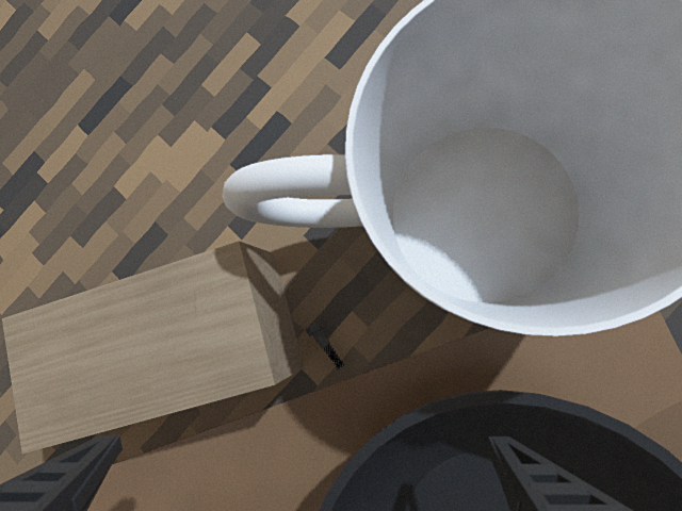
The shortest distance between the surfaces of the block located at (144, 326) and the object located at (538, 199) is 8 millimeters.
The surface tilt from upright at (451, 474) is 89°.
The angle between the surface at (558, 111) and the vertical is 6°.
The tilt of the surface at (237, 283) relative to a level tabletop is 0°.
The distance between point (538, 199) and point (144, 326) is 142 millimeters.
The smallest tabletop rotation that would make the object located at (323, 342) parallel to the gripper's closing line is 53°.
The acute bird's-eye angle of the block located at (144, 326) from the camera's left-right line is 16°.
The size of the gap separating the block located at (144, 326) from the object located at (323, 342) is 5 millimeters.
